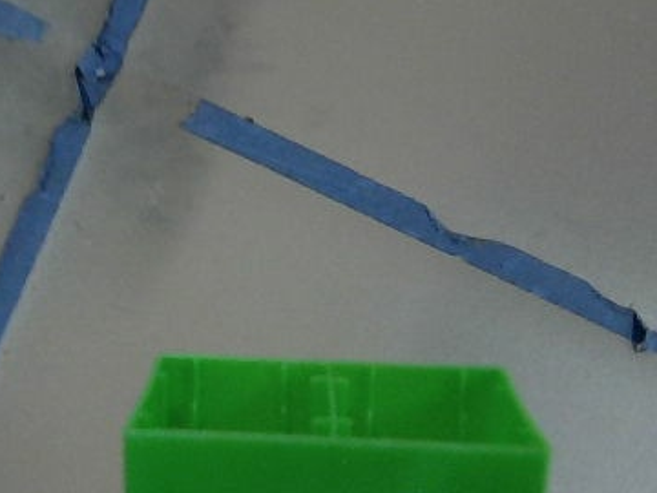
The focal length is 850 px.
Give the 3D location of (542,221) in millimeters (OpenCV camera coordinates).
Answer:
(62, -7, 254)

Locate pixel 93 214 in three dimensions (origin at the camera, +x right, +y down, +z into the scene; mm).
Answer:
(-68, -9, 241)

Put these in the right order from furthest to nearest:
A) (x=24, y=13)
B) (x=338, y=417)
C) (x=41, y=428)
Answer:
(x=41, y=428), (x=24, y=13), (x=338, y=417)

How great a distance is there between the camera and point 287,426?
15.2 centimetres

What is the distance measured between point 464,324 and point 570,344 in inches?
1.28

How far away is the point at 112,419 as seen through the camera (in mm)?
252

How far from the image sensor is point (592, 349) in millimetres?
262

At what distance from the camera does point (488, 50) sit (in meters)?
0.244

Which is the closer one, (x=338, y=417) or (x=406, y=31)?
(x=338, y=417)

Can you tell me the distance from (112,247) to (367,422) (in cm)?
11.8

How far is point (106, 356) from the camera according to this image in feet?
0.815

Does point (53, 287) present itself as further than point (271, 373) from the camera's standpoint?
Yes

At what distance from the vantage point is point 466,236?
252 mm

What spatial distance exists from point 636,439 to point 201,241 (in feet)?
0.477

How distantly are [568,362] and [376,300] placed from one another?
2.41 inches

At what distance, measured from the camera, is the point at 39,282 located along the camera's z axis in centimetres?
24.3

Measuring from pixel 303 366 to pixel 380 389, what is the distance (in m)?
0.014

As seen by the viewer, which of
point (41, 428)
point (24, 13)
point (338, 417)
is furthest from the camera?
point (41, 428)

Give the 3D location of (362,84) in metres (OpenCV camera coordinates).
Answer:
(0.009, -0.046, 0.242)

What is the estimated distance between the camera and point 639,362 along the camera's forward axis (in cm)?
26.4

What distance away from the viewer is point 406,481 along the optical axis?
0.127m

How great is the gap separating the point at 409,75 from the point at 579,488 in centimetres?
13.7

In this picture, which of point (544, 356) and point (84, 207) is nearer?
point (84, 207)
